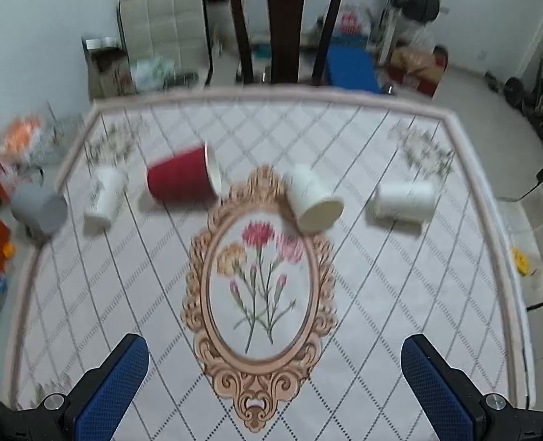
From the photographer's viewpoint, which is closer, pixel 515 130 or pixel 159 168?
pixel 159 168

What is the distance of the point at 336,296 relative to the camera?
15.84 inches

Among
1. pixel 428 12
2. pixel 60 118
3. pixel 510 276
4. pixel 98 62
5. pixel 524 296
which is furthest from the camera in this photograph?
pixel 428 12

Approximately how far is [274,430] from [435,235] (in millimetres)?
388

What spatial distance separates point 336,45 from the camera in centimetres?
165.6

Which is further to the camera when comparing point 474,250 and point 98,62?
point 98,62

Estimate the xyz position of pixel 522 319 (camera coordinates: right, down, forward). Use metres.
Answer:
(0.440, 0.158, 0.371)

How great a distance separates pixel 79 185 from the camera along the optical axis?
0.508 metres

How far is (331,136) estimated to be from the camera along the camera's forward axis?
0.563m

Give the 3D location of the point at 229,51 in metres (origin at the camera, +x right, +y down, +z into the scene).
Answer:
(-0.319, -1.298, 2.038)

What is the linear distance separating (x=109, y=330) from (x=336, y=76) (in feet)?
5.168

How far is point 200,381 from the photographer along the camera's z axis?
34.1 cm

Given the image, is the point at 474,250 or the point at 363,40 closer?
the point at 474,250

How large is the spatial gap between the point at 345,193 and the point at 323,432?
1.200ft

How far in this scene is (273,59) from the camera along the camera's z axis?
1.105m

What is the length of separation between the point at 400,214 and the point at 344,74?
1353 mm

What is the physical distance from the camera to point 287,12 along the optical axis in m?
0.961

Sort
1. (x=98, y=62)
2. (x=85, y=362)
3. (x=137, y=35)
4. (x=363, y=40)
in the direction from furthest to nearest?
(x=363, y=40) > (x=137, y=35) > (x=98, y=62) > (x=85, y=362)

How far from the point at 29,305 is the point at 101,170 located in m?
0.268

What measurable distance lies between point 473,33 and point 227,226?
2697 mm

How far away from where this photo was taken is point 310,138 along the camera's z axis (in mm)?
557

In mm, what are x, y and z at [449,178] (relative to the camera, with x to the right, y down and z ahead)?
(350, -91, 521)

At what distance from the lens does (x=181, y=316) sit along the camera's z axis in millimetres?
385
